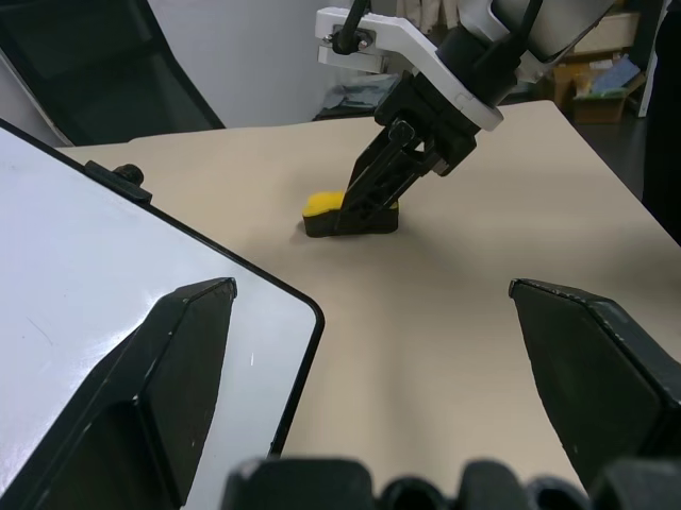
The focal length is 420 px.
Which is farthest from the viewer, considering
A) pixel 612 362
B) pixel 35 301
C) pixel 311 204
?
pixel 311 204

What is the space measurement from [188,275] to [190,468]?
0.427ft

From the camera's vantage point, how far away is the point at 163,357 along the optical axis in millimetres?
63

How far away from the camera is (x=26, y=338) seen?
5.57 inches

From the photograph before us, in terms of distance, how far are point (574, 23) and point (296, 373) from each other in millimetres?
214

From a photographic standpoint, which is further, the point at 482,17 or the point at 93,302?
the point at 482,17

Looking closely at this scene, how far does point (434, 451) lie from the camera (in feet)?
0.596

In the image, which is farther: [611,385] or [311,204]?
[311,204]

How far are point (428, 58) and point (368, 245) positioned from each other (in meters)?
0.137

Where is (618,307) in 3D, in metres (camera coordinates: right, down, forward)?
(0.048, 0.009, 0.073)

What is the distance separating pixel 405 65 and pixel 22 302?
8.19 inches

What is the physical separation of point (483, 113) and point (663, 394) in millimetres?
192

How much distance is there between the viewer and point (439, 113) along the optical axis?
0.232m

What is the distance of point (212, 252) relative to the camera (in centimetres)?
20.8

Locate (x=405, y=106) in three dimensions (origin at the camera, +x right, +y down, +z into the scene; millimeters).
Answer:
(36, -85, 236)

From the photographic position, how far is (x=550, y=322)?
0.276ft

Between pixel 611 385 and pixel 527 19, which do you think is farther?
pixel 527 19

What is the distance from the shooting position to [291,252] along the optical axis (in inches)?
12.57

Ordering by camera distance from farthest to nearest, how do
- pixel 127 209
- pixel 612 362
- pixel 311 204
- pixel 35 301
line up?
pixel 311 204, pixel 127 209, pixel 35 301, pixel 612 362

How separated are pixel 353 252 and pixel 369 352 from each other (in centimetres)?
9.6

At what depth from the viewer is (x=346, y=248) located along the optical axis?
12.37 inches

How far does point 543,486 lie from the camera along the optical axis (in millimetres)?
52

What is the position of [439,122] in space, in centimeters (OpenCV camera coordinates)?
(5.5, -7.5, 23.5)
